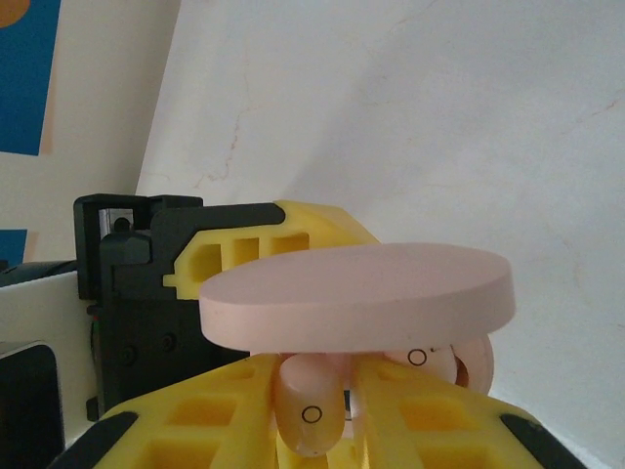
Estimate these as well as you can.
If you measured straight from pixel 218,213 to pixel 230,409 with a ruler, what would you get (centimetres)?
roughly 5.4 cm
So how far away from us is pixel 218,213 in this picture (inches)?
roughly 4.2 in
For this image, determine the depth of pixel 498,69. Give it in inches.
roughly 11.8 in
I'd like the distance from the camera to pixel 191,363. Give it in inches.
roughly 5.4 in
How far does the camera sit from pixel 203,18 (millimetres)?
roughly 523 mm
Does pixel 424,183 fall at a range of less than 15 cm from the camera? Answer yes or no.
no
